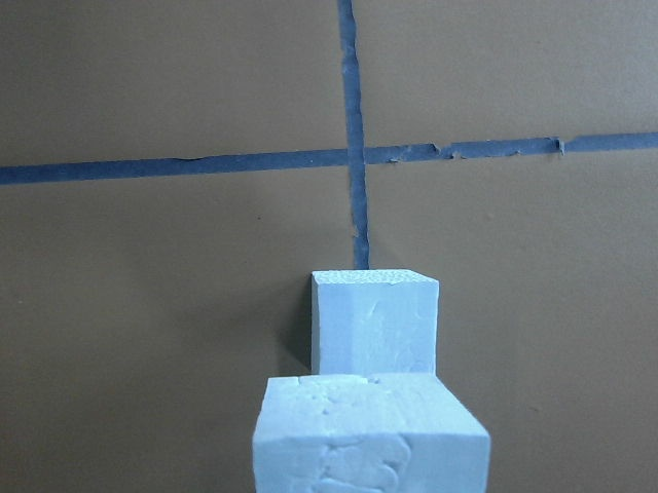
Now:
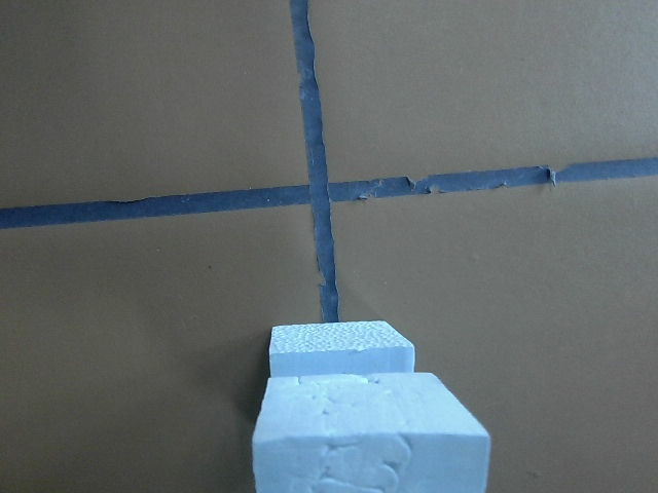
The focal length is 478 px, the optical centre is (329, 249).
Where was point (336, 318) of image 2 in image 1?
[367, 266]
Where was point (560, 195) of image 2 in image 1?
[568, 163]
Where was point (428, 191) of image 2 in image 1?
[451, 157]
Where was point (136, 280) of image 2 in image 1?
[196, 228]
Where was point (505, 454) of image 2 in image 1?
[511, 390]
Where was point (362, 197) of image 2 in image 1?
[393, 161]
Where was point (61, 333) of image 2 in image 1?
[131, 271]
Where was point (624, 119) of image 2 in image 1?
[627, 97]
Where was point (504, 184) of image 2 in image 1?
[518, 152]
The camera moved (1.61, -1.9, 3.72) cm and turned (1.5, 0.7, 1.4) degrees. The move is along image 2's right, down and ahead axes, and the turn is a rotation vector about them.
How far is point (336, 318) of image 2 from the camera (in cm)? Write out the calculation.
In image 1: (367, 266)
Lens distortion: small
Without the rotation = (367, 266) rotated by (-1.5, -0.7, -1.4) degrees = (362, 278)
Shift in y = 278 - 318 = -40 px
Pixels from centre = 278 - 249 = 29 px
Depth = (focal length * move down - pixels from centre * move ahead) / shift = (478 * (-1.9) - 29 * 3.72) / (-40) = (-908.2 - 107.88) / (-40) = -1016.08 / (-40) = 25.4 cm
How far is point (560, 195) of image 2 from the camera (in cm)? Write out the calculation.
In image 1: (568, 163)
Lens distortion: small
Without the rotation = (568, 163) rotated by (-1.5, -0.7, -1.4) degrees = (558, 171)
Shift in y = 171 - 195 = -24 px
Pixels from centre = 171 - 249 = -78 px
Depth = (focal length * move down - pixels from centre * move ahead) / shift = (478 * (-1.9) - (-78) * 3.72) / (-24) = (-908.2 - (-290.16)) / (-24) = -618.04 / (-24) = 25.8 cm
